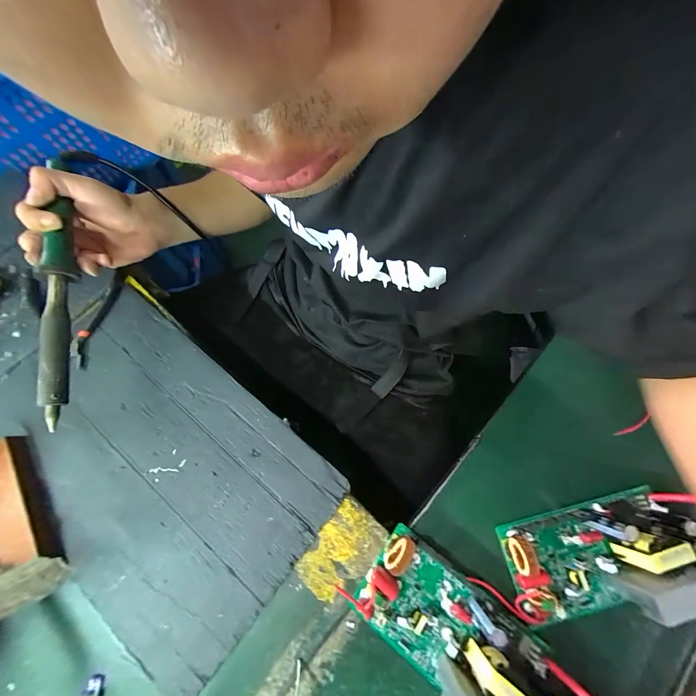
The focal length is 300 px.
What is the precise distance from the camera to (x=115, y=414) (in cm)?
35.6

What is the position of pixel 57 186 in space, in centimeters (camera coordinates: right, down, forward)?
(-27.0, -15.0, 28.0)

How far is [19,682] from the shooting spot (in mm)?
295

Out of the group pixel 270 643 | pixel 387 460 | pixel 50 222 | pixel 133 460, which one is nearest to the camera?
pixel 50 222

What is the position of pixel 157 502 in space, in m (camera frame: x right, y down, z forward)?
(-0.216, 0.175, 0.342)

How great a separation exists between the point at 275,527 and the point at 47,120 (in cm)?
67.1

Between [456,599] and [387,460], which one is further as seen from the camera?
[387,460]

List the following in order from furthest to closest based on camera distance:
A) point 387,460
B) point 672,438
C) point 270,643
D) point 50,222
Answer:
1. point 387,460
2. point 270,643
3. point 50,222
4. point 672,438

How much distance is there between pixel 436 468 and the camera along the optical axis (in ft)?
1.538

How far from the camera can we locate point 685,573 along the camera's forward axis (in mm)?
284

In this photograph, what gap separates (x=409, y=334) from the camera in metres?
0.414

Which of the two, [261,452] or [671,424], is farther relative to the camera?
[261,452]

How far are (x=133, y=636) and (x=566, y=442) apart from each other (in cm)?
54.0

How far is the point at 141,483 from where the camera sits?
34.6 cm

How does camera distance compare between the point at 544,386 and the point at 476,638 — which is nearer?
the point at 476,638

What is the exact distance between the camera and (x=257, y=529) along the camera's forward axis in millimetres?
332

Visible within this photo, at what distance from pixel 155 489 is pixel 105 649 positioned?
0.149 meters

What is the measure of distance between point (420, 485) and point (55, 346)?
1.544ft

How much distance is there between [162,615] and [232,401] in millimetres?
223

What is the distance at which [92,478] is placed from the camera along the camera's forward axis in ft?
1.125

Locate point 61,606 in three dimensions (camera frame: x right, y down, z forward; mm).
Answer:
(-293, 264, 309)

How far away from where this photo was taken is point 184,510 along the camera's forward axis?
0.340 meters

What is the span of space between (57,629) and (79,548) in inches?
2.83
